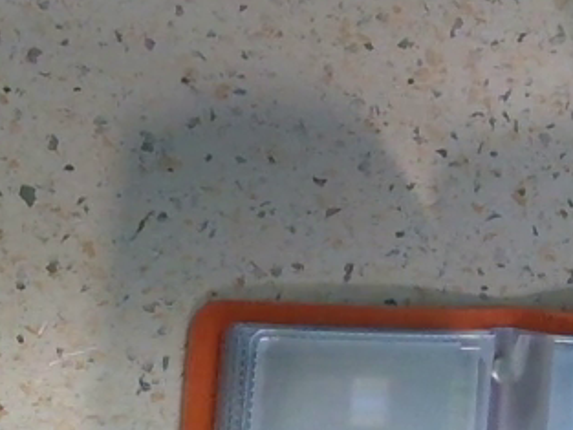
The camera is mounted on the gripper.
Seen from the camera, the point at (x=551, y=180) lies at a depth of 182 millimetres.
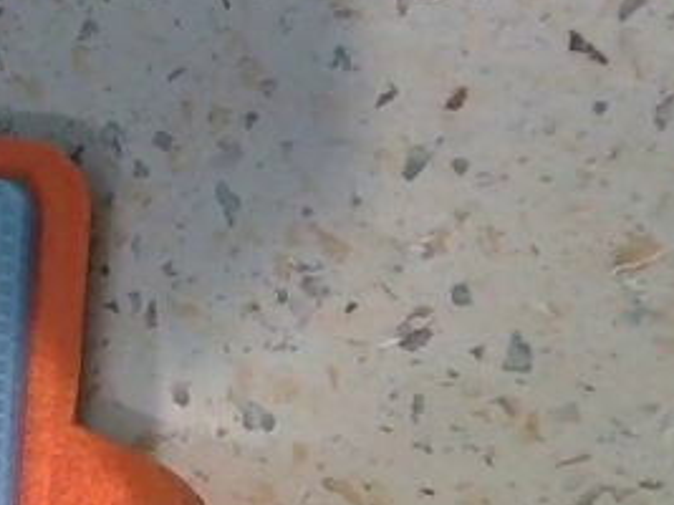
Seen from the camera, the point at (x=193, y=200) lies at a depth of 105 millimetres.
